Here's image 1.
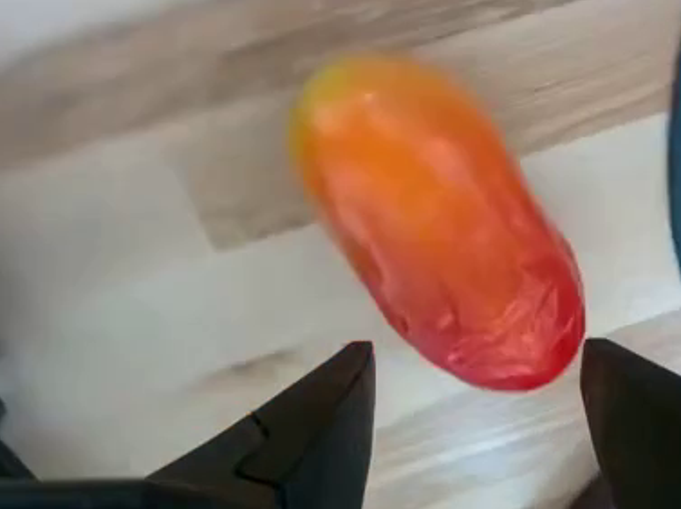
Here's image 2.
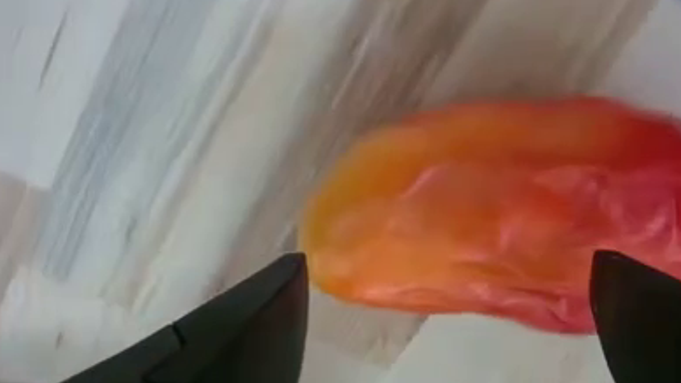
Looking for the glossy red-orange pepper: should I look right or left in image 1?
right
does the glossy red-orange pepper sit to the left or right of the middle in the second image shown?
right
